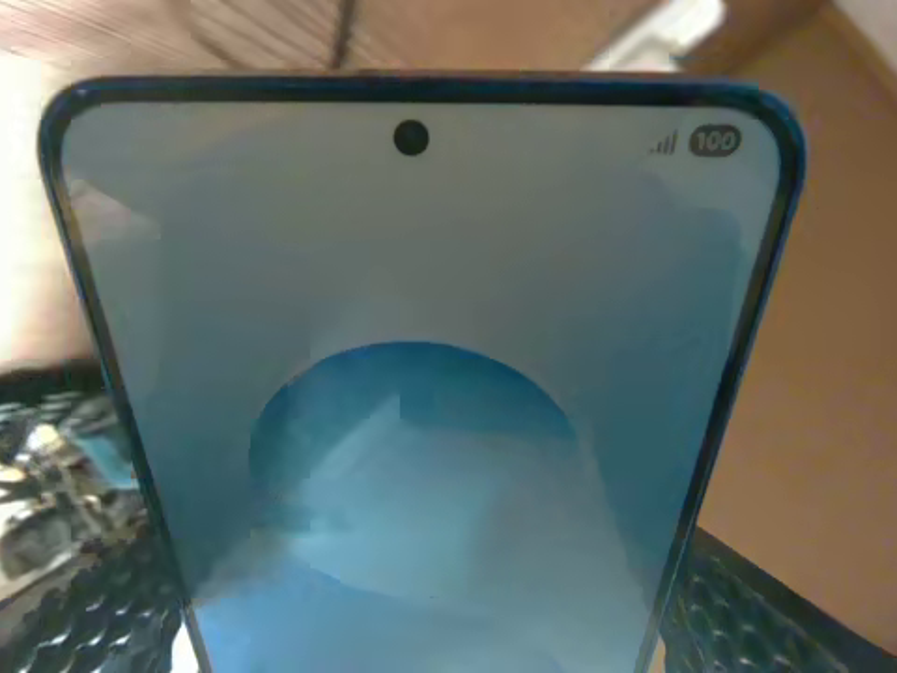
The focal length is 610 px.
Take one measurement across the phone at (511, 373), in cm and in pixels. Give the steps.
Physical span: about 7.7 cm
Endpoints: (107, 373), (739, 373)
Span in pixels = 739 - 107 = 632 px
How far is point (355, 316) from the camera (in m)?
0.069
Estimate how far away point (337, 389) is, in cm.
7.4
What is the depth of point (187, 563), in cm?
8.9
